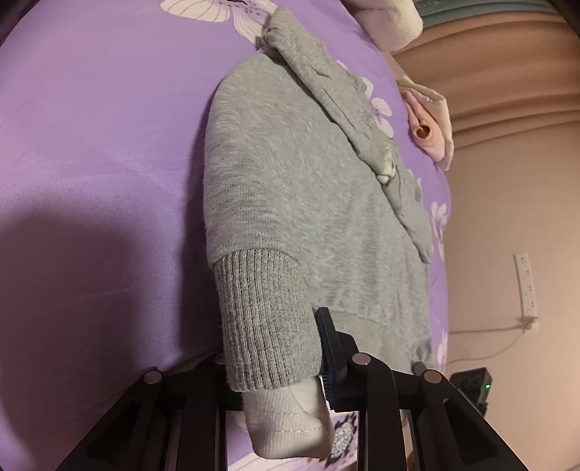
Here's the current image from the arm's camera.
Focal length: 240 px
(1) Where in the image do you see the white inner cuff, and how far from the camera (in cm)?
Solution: (288, 421), 5.3 centimeters
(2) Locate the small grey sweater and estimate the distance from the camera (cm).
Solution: (312, 189), 16.0 centimeters
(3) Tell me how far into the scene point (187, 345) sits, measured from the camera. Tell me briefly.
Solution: Close to 7.9 centimeters.
